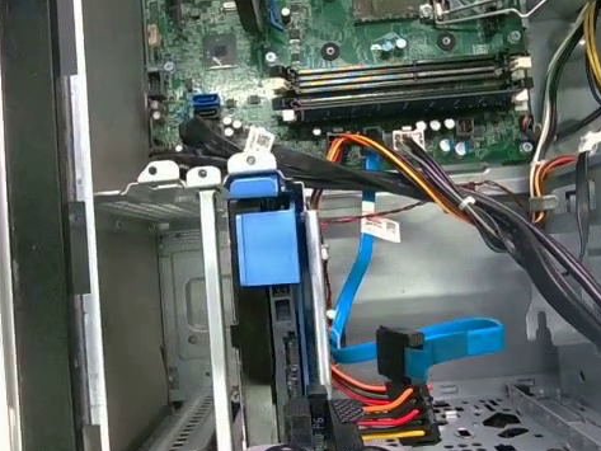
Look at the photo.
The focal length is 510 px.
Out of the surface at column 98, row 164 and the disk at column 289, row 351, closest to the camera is the disk at column 289, row 351.
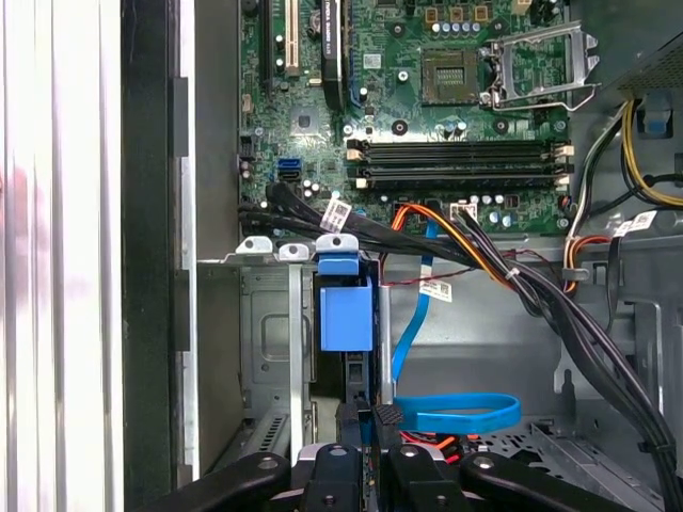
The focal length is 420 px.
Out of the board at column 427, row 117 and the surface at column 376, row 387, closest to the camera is the surface at column 376, row 387.
